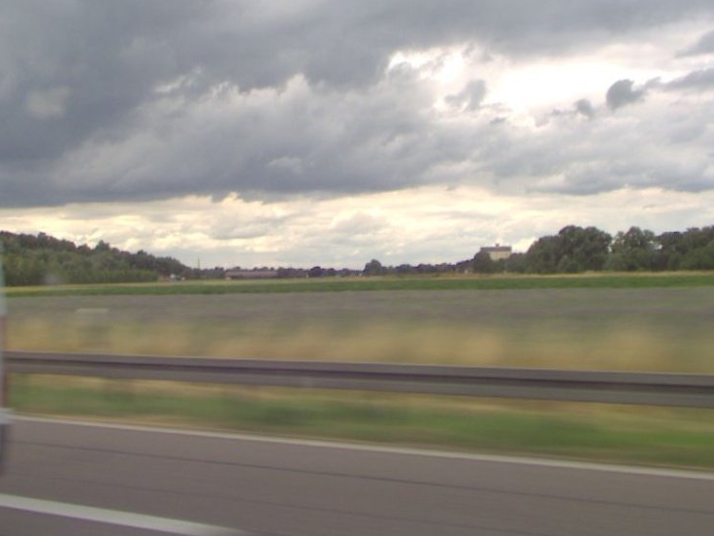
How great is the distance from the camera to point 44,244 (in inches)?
209

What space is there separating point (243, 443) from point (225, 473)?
5.98 ft

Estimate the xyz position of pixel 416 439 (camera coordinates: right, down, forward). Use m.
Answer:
(0.60, 1.71, 9.89)

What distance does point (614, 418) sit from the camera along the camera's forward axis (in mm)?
12063

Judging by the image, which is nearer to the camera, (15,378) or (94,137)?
(15,378)

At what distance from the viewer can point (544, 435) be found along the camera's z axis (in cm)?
975

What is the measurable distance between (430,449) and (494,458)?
75 cm

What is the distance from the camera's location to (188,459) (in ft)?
28.7

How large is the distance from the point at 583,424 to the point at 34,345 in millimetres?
7291

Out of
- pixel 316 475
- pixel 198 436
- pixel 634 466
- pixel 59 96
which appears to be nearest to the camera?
pixel 59 96

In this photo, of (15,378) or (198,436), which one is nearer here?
(15,378)

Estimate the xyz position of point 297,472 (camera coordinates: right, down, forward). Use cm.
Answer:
(-53, 170, 819)

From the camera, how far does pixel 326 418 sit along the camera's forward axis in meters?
11.0

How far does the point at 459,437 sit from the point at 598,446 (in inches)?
53.8

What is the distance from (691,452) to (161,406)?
20.2ft

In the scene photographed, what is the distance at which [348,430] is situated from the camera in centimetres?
1025

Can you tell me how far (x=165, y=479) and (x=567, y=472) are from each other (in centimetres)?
344

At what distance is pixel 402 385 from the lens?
10237mm

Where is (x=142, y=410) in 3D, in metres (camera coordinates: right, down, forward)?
(-2.72, 1.73, 11.79)

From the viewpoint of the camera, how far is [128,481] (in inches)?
304

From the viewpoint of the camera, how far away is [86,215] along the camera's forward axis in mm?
5230

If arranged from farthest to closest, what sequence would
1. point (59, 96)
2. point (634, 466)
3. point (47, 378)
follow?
point (634, 466), point (59, 96), point (47, 378)

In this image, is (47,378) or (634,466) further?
(634,466)
